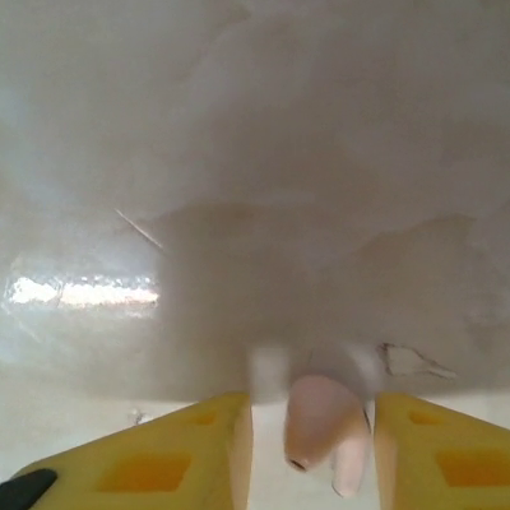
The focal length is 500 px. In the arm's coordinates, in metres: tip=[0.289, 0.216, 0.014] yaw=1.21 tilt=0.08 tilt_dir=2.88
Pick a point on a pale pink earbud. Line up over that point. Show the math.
Pale pink earbud: at (318, 420)
Going straight down, the gripper lands at: (314, 416)
Error right in the image ≈ 0.001 m
Error up in the image ≈ 0.000 m
Image right, in the arm's axes = (cos(yaw), sin(yaw)) = (cos(1.21), sin(1.21)) = (0.353, 0.936)
Image up, in the arm's axes = (-sin(yaw), cos(yaw)) = (-0.936, 0.353)
Move = error right × image right + error up × image up = 0.001 × (0.353, 0.936) + 0.000 × (-0.936, 0.353) = (0.000, 0.001) m
New position = tip + move = (0.289, 0.216) + (0.000, 0.001) = (0.289, 0.217) m
Length of the move = √(0.000² + 0.001²) = 0.001 m
Lined up to begin with (within 0.02 m)? 0.001 < 0.02, so yes
